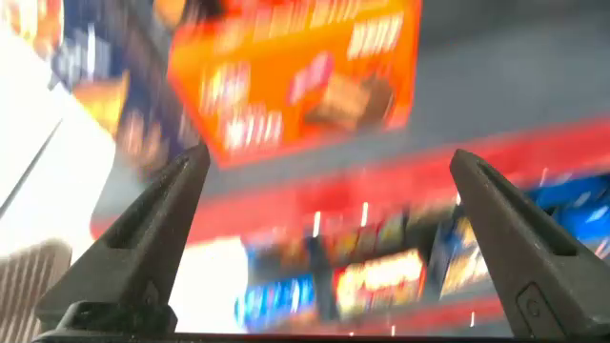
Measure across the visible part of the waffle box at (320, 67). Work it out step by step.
Real span ~ 17.0 cm
Opposite edges: (183, 99), (415, 45)
Apparent span = sqrt((415 - 183)**2 + (99 - 45)**2) = 238 px
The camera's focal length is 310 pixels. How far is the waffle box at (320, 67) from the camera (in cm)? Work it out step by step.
Distance = focal length * real span / apparent span = 310 * 17.0 / 238 = 22.1 cm
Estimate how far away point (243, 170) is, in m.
0.263
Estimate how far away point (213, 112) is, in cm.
23.9
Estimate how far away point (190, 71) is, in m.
0.212
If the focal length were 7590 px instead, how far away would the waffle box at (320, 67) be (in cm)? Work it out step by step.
Distance = focal length * real span / apparent span = 7590 * 17.0 / 238 = 542.1 cm
